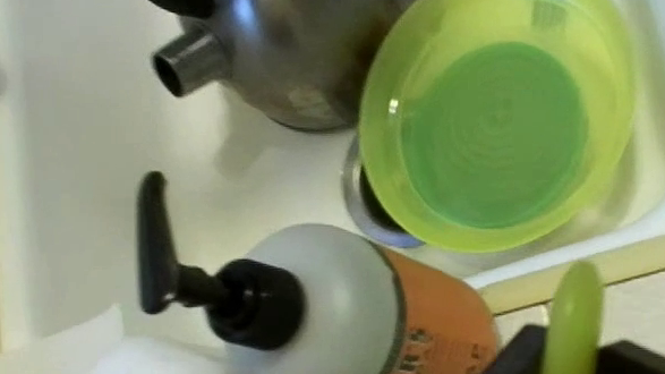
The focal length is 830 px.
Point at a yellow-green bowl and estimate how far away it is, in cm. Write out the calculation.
Position in the image: (499, 100)
Endpoints: (361, 119), (636, 91)
Size in pixels = √((636 - 361)² + (119 - 91)²) = 276 px
Physical size ≈ 17.9 cm
Depth = focal length · physical size / size in pixels = 830 · 17.9 / 276 = 53.8 cm
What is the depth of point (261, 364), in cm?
27.7
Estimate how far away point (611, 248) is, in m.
0.37
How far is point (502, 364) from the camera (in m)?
0.14
